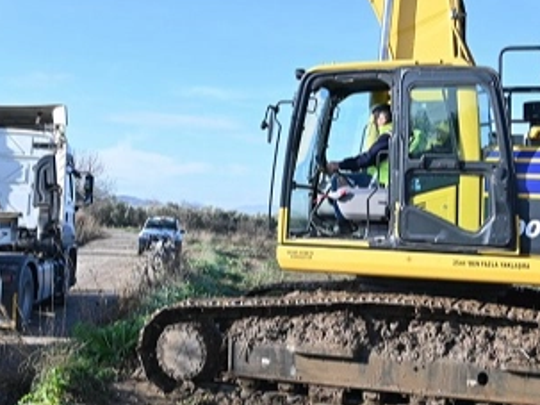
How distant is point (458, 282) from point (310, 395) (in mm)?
1601

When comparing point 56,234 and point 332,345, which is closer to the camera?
point 332,345

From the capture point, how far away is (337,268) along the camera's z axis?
770 centimetres

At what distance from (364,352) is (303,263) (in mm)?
898

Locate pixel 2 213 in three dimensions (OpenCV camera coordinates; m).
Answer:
(-4.51, 0.19, 14.95)

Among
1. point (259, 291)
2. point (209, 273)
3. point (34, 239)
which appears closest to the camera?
point (259, 291)

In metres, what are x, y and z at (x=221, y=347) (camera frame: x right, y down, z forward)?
(-0.45, 1.30, 8.34)

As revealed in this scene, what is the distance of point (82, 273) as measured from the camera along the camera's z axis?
77.6 feet

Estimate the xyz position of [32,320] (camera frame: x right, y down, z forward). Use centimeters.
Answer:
(-372, 184, 1408)

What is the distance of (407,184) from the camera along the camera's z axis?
24.5ft

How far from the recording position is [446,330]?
25.2 feet

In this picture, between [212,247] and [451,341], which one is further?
[212,247]

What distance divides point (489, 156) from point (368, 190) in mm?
1022

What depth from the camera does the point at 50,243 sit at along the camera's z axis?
1576 cm

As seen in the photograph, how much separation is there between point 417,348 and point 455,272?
31.4 inches

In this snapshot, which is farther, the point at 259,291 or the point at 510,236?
the point at 259,291

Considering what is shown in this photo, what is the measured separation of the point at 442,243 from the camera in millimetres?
7400

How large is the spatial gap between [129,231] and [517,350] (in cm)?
4257

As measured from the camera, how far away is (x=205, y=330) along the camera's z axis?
27.1 feet

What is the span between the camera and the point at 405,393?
7798mm

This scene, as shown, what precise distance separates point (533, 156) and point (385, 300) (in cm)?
166

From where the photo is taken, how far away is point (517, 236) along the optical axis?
7280 millimetres

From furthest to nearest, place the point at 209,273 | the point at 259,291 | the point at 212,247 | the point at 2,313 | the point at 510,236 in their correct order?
1. the point at 212,247
2. the point at 209,273
3. the point at 2,313
4. the point at 259,291
5. the point at 510,236
